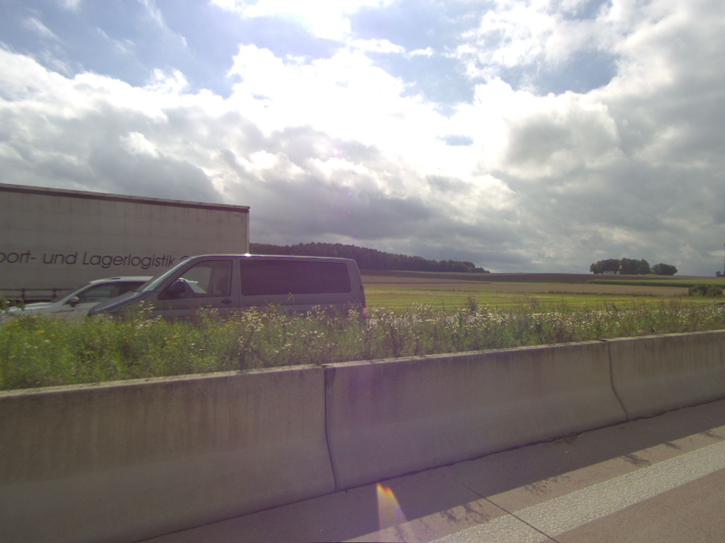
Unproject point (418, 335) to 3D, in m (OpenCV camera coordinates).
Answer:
(0.57, 0.65, 4.66)

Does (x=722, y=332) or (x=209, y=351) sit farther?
(x=722, y=332)

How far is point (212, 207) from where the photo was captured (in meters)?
14.0

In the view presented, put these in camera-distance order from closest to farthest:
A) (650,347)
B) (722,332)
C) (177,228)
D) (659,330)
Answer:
(650,347) → (659,330) → (722,332) → (177,228)

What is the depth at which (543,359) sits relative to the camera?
4.50 m

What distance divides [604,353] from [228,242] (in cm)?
1161

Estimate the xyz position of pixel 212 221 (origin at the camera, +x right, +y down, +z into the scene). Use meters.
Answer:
(-4.72, -1.51, 13.94)

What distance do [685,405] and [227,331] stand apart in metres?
5.43

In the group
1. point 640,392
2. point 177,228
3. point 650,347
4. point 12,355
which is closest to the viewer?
point 12,355

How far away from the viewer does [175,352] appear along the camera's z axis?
3190 mm

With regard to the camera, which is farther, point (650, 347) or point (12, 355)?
point (650, 347)

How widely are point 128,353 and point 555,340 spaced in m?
4.26

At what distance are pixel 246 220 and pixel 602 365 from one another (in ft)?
38.6

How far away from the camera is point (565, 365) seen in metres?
4.64

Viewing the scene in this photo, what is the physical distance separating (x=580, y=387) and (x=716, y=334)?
10.5 ft

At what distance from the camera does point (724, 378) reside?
618 cm

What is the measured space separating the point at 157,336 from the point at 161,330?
73 centimetres

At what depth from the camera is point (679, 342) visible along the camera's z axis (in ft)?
19.1

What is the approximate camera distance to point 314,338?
4.00 metres

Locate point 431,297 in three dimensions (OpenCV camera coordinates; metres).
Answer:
(1.42, 0.52, 9.29)

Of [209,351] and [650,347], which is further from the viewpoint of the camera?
[650,347]

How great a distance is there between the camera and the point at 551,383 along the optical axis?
4.47 meters

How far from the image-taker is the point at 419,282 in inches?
376
